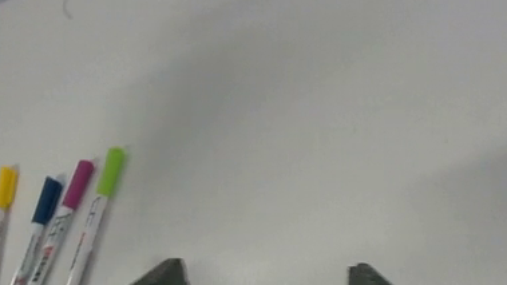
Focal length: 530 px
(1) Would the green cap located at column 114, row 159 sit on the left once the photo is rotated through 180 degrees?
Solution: No
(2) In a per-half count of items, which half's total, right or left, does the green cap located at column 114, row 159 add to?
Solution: Left
